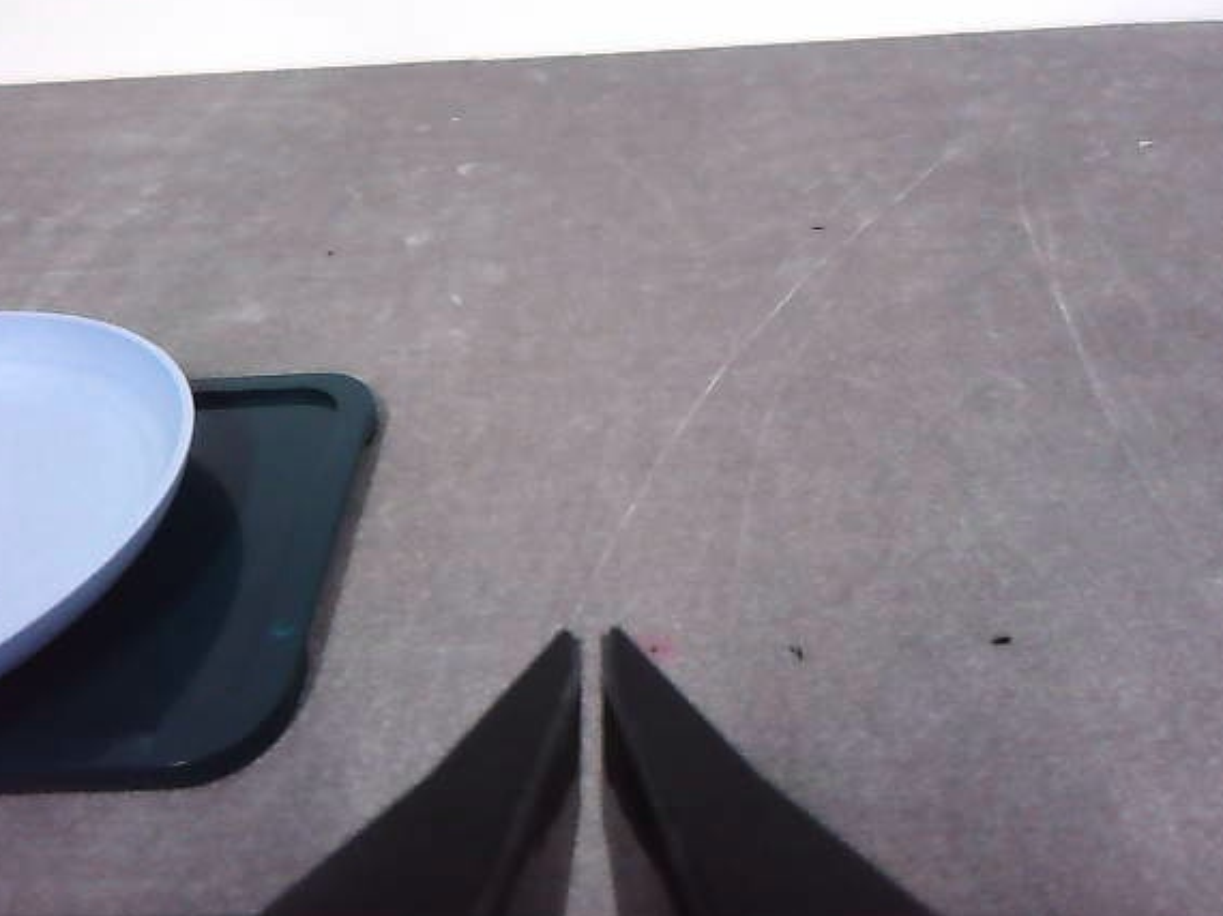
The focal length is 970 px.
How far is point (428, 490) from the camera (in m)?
0.31
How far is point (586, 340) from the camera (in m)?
0.38
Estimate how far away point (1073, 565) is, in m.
0.27
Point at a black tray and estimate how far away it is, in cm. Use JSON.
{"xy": [170, 685], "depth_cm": 24.7}
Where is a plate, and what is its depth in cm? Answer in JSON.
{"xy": [37, 427], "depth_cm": 32.9}
